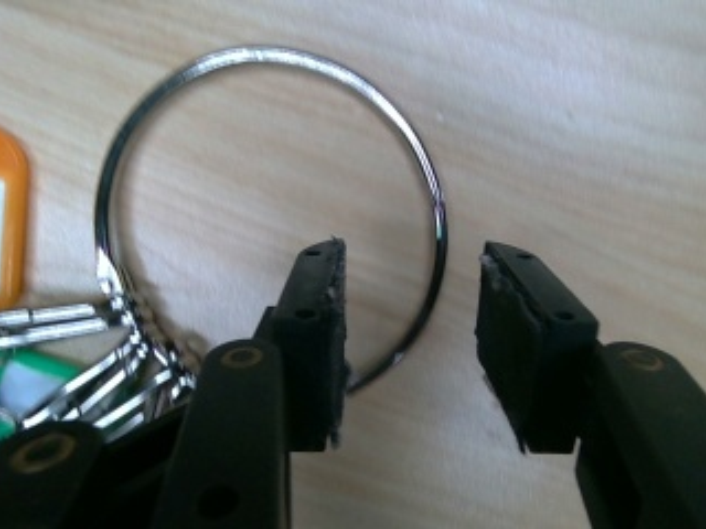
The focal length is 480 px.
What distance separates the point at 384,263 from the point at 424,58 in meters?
0.052

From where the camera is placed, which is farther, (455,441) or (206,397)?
(455,441)

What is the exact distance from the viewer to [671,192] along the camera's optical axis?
0.402 ft

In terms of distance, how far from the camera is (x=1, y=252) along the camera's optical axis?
0.122m

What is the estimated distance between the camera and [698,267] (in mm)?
126

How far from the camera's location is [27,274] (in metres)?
0.126

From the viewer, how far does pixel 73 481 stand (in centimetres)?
5.2

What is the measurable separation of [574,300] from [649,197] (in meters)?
0.068

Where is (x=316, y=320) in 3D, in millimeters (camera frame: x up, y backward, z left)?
(-9, -73, 5)

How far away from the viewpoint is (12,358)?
127 mm

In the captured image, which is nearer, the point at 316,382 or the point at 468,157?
the point at 316,382

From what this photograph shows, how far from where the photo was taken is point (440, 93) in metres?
0.119

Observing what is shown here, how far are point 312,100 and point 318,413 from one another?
77 millimetres

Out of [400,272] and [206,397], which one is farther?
[400,272]

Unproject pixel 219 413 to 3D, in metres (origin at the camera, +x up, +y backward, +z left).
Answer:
(-0.019, -0.060, 0.017)

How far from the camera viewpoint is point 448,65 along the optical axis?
11.7 cm

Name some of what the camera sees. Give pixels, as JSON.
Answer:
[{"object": "large silver metal key ring", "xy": [272, 208]}]
